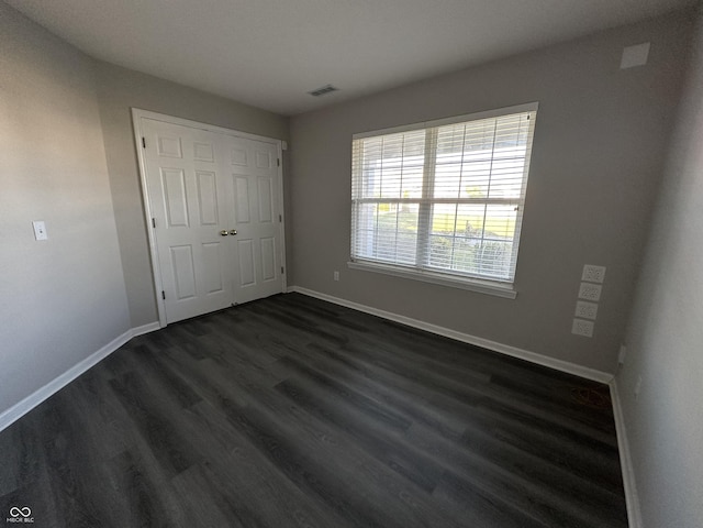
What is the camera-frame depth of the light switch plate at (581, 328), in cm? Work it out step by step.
Edges: (572, 325), (593, 330)
Actual size across the view ~ 17.0 cm
Apparent size = sqrt((593 - 572)**2 + (330 - 325)**2) = 22 px
Focal length ~ 280 px
Depth = focal length * actual size / apparent size = 280 * 17.0 / 22 = 216.4 cm
